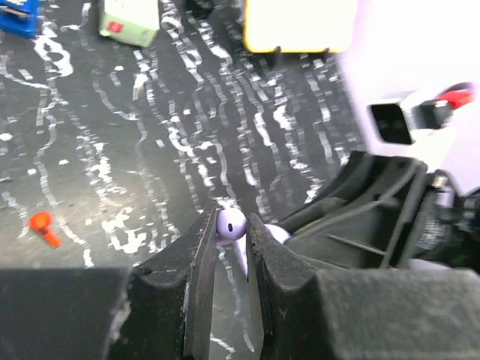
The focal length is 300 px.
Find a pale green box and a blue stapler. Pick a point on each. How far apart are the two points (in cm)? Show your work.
Pale green box: pixel (130, 22), depth ≈ 30.9 cm
Blue stapler: pixel (19, 14), depth ≈ 26.4 cm
Gap in the image plane ≈ 8.7 cm
Depth gap = 30.9 - 26.4 = 4.5 cm
Distance = √(gap in the image plane² + depth gap²) = √(8.7² + 4.5²) = 9.8 cm
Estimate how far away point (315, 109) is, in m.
0.542
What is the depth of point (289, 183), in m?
0.454
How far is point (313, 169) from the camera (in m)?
0.498
